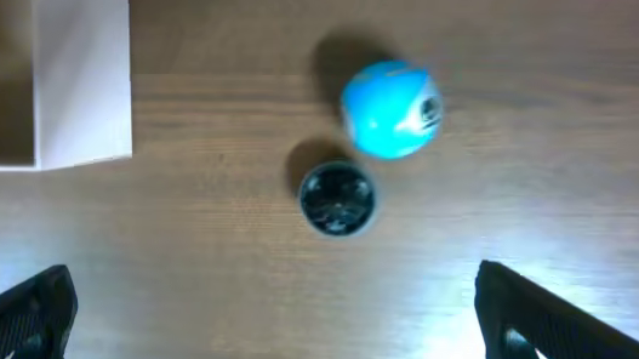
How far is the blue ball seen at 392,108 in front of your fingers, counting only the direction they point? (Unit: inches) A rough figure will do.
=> ~5 inches
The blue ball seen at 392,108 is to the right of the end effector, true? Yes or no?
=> yes
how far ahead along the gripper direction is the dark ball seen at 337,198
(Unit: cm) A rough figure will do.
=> ~15 centimeters
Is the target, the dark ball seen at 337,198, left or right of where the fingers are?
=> right
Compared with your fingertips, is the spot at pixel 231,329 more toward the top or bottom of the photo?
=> bottom
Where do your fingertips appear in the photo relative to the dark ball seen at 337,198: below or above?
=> below
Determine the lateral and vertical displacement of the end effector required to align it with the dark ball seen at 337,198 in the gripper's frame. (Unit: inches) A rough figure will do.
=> right: 2 inches; down: 3 inches
